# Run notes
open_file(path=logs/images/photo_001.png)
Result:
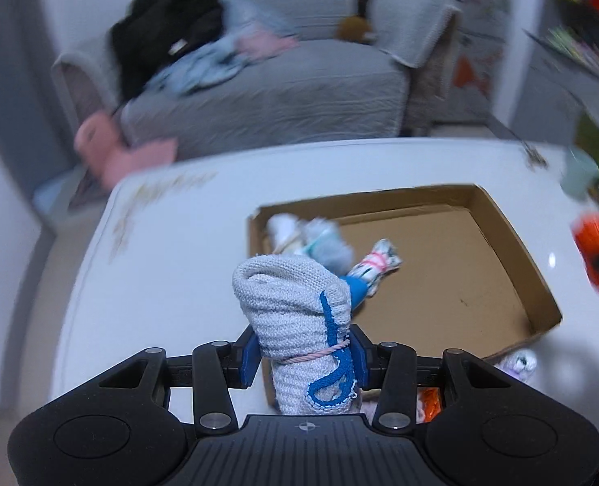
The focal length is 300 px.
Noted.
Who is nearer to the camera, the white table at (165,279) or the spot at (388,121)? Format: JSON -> {"value": "white table at (165,279)"}
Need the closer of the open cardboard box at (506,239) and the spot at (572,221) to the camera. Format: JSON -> {"value": "open cardboard box at (506,239)"}
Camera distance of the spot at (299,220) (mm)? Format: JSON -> {"value_mm": 394}
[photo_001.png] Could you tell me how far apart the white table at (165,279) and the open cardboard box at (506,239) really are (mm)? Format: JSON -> {"value_mm": 439}
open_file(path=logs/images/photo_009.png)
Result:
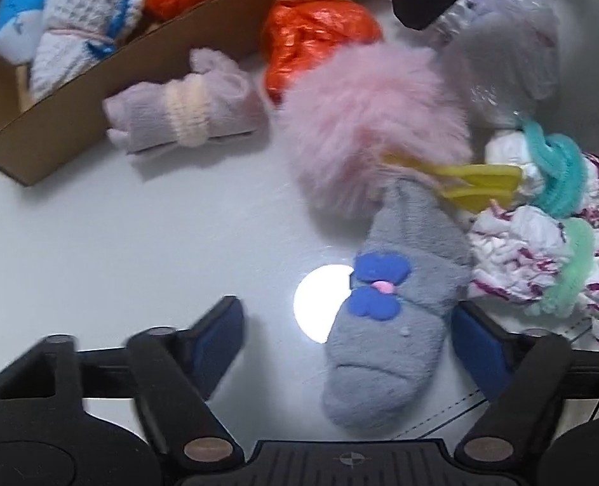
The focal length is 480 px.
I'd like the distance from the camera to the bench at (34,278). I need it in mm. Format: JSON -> {"value_mm": 201}
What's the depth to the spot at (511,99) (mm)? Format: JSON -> {"value_mm": 155}
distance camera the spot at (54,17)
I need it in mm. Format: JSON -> {"value_mm": 182}
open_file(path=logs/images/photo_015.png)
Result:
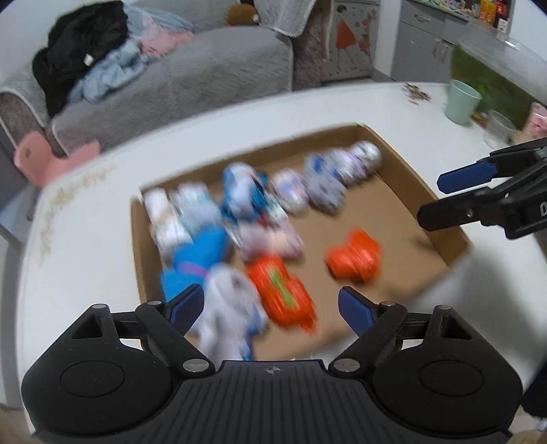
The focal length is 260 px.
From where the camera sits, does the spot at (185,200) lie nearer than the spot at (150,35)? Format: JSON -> {"value": true}
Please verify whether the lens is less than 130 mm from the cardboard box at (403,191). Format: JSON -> {"value": false}
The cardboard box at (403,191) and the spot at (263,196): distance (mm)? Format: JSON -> {"value_mm": 169}
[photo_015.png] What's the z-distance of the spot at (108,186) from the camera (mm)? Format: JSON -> {"value_mm": 347}
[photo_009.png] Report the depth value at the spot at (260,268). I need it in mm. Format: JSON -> {"value_mm": 188}
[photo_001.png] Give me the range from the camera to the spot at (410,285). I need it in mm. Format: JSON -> {"value_mm": 341}
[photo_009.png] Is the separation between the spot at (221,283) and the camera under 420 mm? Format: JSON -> {"value": true}
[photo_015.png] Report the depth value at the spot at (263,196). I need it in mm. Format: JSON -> {"value_mm": 266}
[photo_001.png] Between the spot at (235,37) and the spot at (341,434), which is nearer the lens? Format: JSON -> {"value": "spot at (341,434)"}
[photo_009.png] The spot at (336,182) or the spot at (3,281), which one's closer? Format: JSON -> {"value": "spot at (336,182)"}
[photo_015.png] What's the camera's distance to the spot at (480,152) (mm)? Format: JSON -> {"value_mm": 370}
